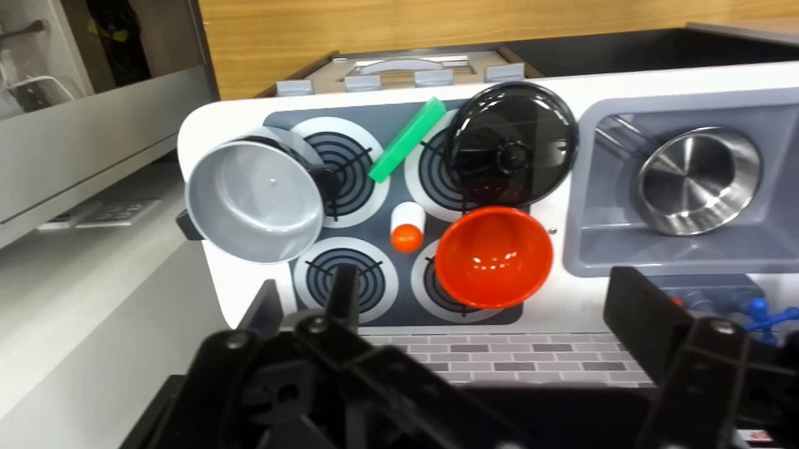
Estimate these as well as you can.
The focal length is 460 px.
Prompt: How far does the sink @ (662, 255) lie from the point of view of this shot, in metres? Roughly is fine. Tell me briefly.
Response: Seen from the camera, the sink @ (662, 255) lies at a depth of 0.50 metres.

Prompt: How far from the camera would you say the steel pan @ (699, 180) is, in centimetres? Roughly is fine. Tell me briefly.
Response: The depth of the steel pan @ (699, 180) is 49 centimetres.

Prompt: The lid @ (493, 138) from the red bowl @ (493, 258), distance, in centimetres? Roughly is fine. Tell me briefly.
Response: The distance separating the lid @ (493, 138) and the red bowl @ (493, 258) is roughly 12 centimetres.

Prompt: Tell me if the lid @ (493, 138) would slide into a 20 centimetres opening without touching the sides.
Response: Yes.

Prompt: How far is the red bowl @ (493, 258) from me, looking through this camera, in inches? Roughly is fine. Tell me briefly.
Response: Relative to the camera, the red bowl @ (493, 258) sits at a depth of 18 inches.

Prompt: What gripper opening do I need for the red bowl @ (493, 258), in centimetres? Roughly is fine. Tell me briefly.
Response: In reality, the red bowl @ (493, 258) is 11 centimetres wide.

